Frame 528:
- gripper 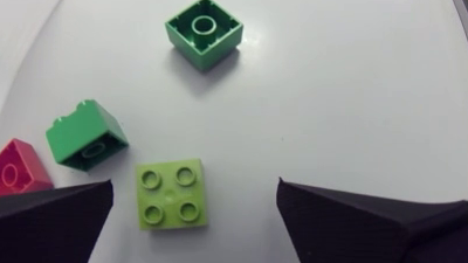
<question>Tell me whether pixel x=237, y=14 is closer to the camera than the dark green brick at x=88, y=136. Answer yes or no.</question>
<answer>No</answer>
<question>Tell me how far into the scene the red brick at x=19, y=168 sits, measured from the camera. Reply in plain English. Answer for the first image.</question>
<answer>11.1 cm, roughly.</answer>
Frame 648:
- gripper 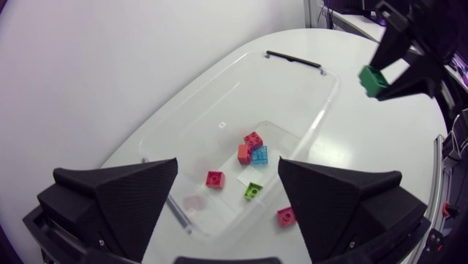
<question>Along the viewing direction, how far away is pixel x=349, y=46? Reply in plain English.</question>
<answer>Estimated at 53.6 cm.</answer>
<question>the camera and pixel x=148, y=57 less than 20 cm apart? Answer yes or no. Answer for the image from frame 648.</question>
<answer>No</answer>
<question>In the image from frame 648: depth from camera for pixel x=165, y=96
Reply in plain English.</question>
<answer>58.6 cm from the camera.</answer>
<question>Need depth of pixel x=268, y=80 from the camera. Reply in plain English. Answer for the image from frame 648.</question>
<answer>That's 32.5 cm.</answer>
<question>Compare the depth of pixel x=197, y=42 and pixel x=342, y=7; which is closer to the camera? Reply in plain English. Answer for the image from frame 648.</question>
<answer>That would be pixel x=197, y=42.</answer>
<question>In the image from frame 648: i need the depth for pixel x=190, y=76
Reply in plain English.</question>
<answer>I'd say 62.8 cm.</answer>
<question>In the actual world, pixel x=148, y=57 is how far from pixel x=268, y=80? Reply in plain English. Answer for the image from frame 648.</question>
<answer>Around 39.2 cm.</answer>
